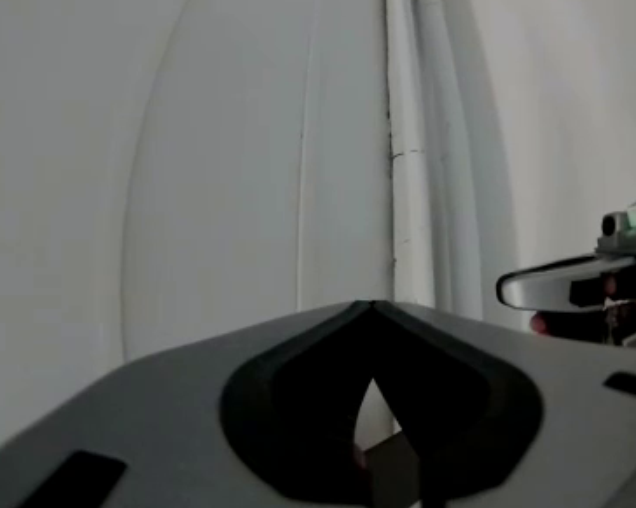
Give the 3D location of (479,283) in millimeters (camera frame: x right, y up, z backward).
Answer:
(432, -101, -652)

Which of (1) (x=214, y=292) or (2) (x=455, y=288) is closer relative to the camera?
(1) (x=214, y=292)

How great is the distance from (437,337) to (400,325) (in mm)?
16

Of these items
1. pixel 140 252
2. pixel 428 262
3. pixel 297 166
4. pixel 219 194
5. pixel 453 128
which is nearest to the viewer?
pixel 140 252

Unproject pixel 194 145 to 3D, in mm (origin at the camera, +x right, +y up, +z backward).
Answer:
(-199, 158, -381)

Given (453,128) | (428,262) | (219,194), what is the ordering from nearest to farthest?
(219,194) < (428,262) < (453,128)

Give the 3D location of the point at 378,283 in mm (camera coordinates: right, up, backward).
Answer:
(132, -69, -592)

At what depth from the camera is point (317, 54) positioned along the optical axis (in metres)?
0.475

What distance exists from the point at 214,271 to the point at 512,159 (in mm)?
941

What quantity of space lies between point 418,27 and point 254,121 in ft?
2.666

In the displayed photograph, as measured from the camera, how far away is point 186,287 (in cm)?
39.5

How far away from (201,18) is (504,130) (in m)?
0.974

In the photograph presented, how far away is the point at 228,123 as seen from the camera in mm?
403

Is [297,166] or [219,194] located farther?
[297,166]

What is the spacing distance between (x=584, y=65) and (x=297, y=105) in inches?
38.05

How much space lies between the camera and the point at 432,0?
0.633 m

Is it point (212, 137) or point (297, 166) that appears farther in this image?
point (297, 166)

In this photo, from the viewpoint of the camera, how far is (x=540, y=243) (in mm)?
679

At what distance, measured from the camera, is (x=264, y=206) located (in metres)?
0.451

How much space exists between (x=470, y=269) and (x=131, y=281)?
726 mm

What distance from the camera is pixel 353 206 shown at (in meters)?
0.549

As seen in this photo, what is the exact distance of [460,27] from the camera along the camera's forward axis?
0.765 metres

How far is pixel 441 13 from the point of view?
638 mm
